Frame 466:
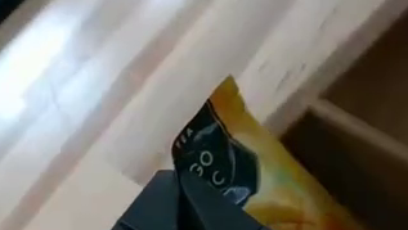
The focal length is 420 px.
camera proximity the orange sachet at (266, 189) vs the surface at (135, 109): The orange sachet at (266, 189)
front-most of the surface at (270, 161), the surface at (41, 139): The surface at (270, 161)
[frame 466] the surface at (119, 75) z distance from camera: 0.233 metres
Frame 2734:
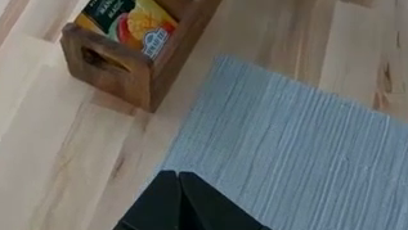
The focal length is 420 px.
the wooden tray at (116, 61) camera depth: 0.292 metres
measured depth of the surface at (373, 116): 0.351 metres
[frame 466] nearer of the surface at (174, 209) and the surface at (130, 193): The surface at (174, 209)
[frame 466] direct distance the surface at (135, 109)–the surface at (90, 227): 0.065 metres
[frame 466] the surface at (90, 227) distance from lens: 0.182 metres
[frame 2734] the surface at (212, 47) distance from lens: 0.367 metres
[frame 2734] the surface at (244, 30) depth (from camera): 0.378 metres
